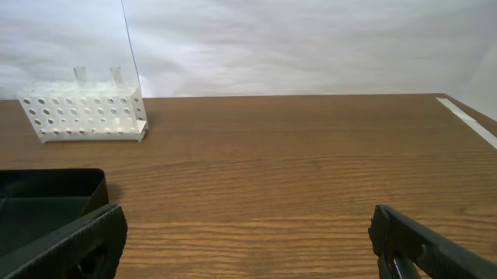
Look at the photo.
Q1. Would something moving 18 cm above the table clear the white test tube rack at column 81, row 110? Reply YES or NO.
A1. YES.

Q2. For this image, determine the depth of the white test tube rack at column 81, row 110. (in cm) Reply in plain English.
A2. From the viewpoint of this photo, the white test tube rack at column 81, row 110 is 43.5 cm away.

